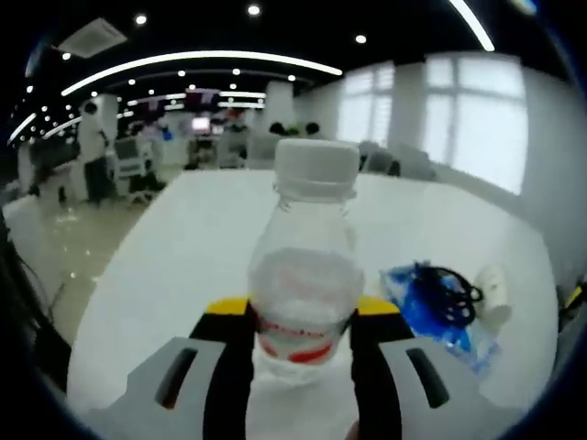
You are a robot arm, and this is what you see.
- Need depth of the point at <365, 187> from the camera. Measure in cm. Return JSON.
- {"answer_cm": 80.8}
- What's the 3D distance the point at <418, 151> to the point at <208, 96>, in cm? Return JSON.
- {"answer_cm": 288.4}
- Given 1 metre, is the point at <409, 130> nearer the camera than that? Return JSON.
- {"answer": false}
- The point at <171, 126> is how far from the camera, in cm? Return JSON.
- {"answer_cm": 377.3}
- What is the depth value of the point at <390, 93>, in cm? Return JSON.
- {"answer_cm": 273.7}
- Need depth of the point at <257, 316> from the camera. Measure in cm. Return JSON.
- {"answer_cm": 9.0}
